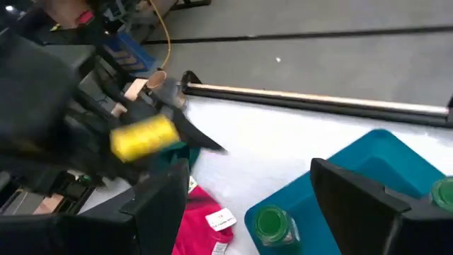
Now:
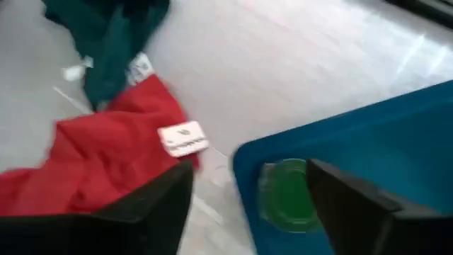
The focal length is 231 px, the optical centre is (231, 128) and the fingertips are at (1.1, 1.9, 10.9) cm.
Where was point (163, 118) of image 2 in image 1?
[207, 210]
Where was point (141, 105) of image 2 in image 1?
[193, 205]
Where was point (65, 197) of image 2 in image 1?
out of view
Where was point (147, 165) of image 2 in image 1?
[202, 242]
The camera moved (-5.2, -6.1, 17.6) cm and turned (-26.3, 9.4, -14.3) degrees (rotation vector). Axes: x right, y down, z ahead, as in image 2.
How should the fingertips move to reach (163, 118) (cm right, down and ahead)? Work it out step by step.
In image 1: (207, 210)
Lens distortion: small
Without the rotation = (207, 210) rotated by (26.3, -9.4, 14.3) degrees = (163, 89)
Parallax in y = 89 - 118 = -29 px
Pixels from centre = 89 - 128 = -39 px
Depth = (focal length * move down - pixels from centre * move ahead) / parallax = (231 * (-6.1) - (-39) * 17.6) / (-29) = (-1409.1 - (-686.4)) / (-29) = -722.7 / (-29) = 24.9 cm
Right of the camera = (x - centre x) * depth / focal length = (163 - 231) * 24.9 / 231 = -7.3 cm
Down from the camera = (y - centre y) * depth / focal length = (118 - 128) * 24.9 / 231 = -1.1 cm
Offset = (right, down, depth) - fingertips = (-7.3, -1.1, 24.9) - (1.1, 1.9, 10.9) = (-8.4, -3.0, 14.0) cm
Between the fingers? no
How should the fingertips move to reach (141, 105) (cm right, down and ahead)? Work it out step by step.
In image 1: (193, 205)
Lens distortion: small, but there's too little parallax to triangulate reliably
Estimated depth ≈ 26.5 cm
Right of the camera = (x - centre x) * depth / focal length = (141 - 231) * 26.5 / 231 = -10.3 cm
Down from the camera = (y - centre y) * depth / focal length = (105 - 128) * 26.5 / 231 = -2.6 cm
Offset = (right, down, depth) - fingertips = (-10.3, -2.6, 26.5) - (1.1, 1.9, 10.9) = (-11.4, -4.5, 15.6) cm
Between the fingers? no
